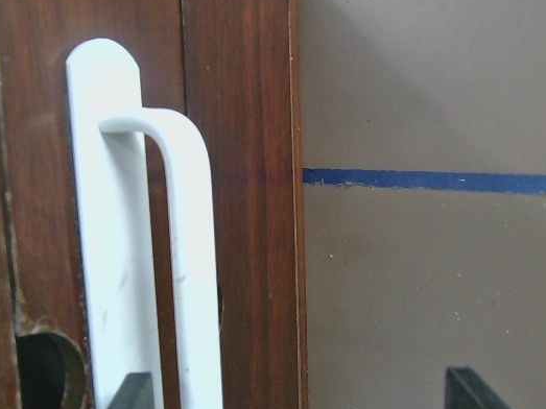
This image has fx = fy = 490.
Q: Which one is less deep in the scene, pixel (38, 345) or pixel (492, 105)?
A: pixel (38, 345)
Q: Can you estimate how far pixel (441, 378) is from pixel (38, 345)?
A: 0.222 metres
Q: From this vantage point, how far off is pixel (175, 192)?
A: 0.135 metres
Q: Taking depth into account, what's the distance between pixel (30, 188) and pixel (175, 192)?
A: 0.039 metres
